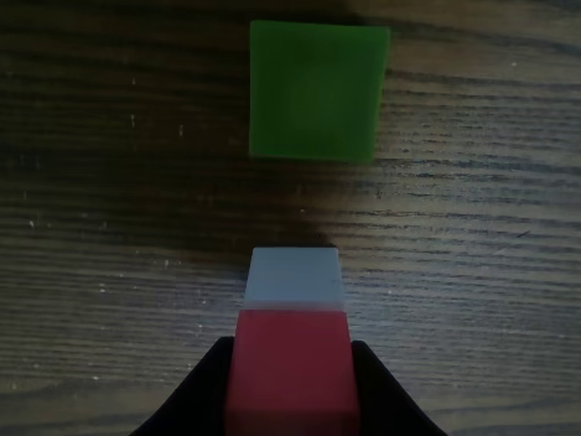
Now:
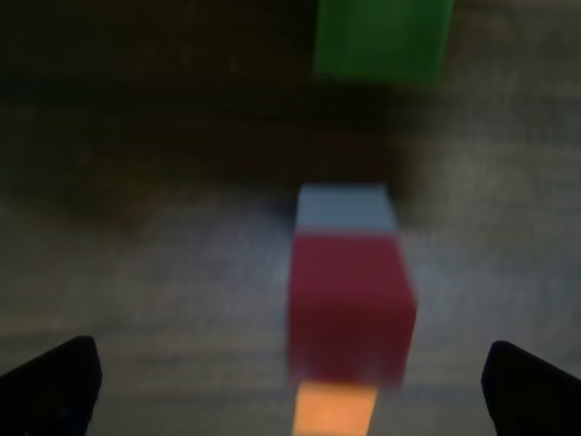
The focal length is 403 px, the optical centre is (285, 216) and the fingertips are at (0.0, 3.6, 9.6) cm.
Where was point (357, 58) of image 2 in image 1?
[292, 144]
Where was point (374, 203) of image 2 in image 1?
[327, 269]
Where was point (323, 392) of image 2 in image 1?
out of view
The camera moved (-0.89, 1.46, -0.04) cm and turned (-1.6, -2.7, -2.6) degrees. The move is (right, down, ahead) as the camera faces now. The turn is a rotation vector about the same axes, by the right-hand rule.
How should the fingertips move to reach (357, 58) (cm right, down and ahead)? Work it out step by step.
Same point in image 1: (292, 144)
Lens distortion: small
With the camera's turn undone = (292, 144) rotated by (1.6, 2.7, 2.6) degrees = (315, 133)
Disparity in y = 133 - 58 = 75 px
Pixels from centre = 133 - 216 = -83 px
Depth = (focal length · move down - pixels from centre · move ahead) / disparity = (403 · 1.46 - (-83) · (-0.04)) / 75 = (588.38 - 3.32) / 75 = 585.06 / 75 = 7.8 cm
Right of the camera = (x - centre x) · depth / focal length = (357 - 285) · 7.8 / 403 = 1.4 cm
Down from the camera = (y - centre y) · depth / focal length = (58 - 216) · 7.8 / 403 = -3.1 cm
Offset = (right, down, depth) - fingertips = (1.4, -3.1, 7.8) - (0.0, 3.6, 9.6) = (1.4, -6.7, -1.8) cm
Between the fingers? no
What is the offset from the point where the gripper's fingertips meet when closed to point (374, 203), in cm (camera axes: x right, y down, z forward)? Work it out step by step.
Same point in image 1: (327, 269)
Lens distortion: small
With the camera's turn undone = (327, 269) rotated by (1.6, 2.7, 2.6) degrees = (344, 260)
Disparity in y = 260 - 203 = 57 px
Pixels from centre = 260 - 216 = 44 px
Depth = (focal length · move down - pixels from centre · move ahead) / disparity = (403 · 1.46 - 44 · (-0.04)) / 57 = (588.38 - (-1.76)) / 57 = 590.14 / 57 = 10.4 cm
Right of the camera = (x - centre x) · depth / focal length = (374 - 285) · 10.4 / 403 = 2.3 cm
Down from the camera = (y - centre y) · depth / focal length = (203 - 216) · 10.4 / 403 = -0.3 cm
Offset = (right, down, depth) - fingertips = (2.3, -0.3, 10.4) - (0.0, 3.6, 9.6) = (2.3, -3.9, 0.8) cm
Between the fingers? no
